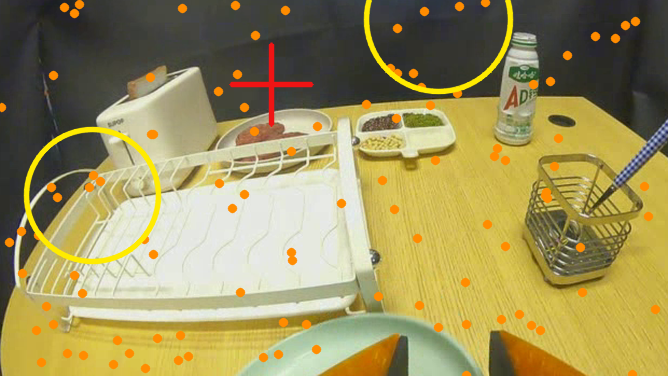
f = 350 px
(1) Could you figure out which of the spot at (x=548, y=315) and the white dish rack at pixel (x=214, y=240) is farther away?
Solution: The white dish rack at pixel (x=214, y=240).
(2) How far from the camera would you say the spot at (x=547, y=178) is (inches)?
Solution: 10.1 in.
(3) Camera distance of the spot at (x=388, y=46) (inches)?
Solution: 29.1 in.
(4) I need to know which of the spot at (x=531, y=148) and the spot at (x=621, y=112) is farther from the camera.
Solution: The spot at (x=621, y=112).
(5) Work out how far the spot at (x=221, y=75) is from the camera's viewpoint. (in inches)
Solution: 30.4 in.
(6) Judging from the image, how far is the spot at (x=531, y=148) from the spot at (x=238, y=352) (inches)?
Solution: 20.3 in.
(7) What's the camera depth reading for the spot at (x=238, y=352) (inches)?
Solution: 10.6 in.
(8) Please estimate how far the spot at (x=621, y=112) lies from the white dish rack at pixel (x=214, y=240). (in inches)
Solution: 42.8 in.
